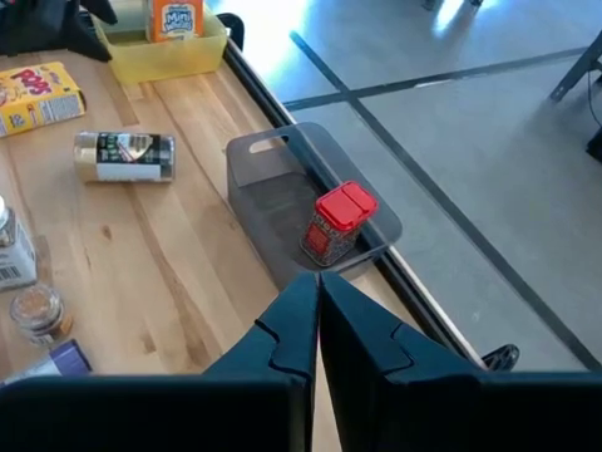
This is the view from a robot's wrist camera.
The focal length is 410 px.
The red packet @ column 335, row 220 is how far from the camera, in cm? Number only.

43.4

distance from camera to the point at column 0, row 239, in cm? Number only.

33.7

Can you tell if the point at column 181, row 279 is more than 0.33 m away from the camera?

Yes.

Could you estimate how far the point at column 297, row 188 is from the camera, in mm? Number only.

564

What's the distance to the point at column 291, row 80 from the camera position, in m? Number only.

2.182

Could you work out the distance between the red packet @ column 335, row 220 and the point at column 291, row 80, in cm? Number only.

191.0

